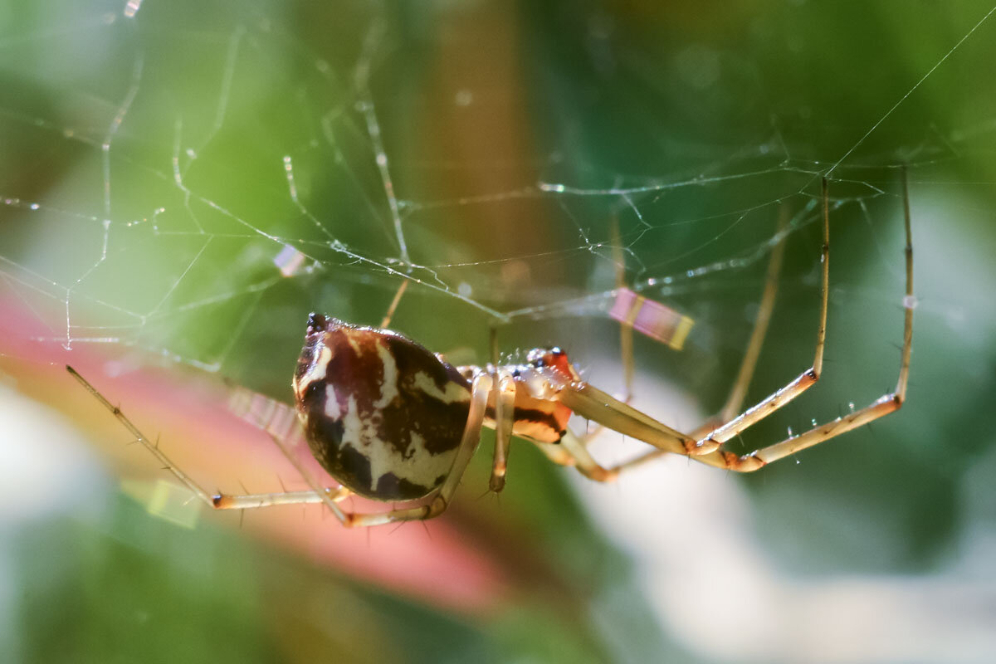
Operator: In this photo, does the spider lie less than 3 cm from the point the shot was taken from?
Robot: yes
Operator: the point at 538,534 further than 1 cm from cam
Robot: yes
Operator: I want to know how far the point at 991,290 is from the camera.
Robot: 2.5 cm
